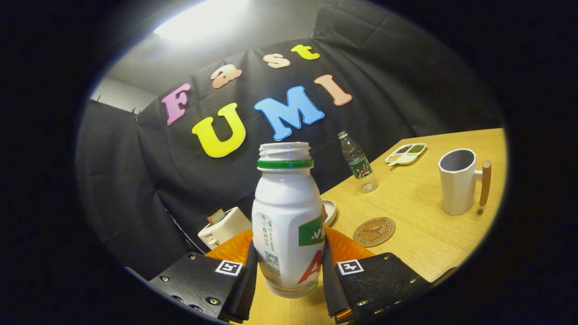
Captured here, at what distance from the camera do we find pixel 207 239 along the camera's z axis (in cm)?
34.0

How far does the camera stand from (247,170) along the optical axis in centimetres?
79.5

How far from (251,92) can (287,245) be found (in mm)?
991

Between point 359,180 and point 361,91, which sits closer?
point 359,180

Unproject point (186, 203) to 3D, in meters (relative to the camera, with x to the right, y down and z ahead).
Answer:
(-0.658, 0.252, 0.713)

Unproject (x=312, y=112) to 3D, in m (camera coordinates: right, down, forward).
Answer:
(0.116, -0.396, 0.856)

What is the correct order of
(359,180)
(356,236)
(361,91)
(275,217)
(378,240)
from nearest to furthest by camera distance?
(275,217) < (378,240) < (356,236) < (359,180) < (361,91)

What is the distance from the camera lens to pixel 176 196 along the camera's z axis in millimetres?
701

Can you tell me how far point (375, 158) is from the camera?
91.1cm

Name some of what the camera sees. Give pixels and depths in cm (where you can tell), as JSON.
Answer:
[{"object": "counter", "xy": [433, 226]}, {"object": "uncapped white plastic juice bottle", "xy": [287, 212], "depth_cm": 8.3}, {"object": "coaster", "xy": [374, 231], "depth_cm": 25.8}, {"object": "white cup", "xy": [457, 183]}]

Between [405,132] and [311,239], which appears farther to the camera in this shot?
[405,132]

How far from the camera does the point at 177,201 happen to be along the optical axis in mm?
698

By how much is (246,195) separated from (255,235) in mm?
739

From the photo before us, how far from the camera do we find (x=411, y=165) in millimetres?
416

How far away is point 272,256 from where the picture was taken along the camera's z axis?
87 millimetres

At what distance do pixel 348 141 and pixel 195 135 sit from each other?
2.809 feet

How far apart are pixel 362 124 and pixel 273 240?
1.03 meters

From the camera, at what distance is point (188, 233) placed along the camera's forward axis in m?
0.69
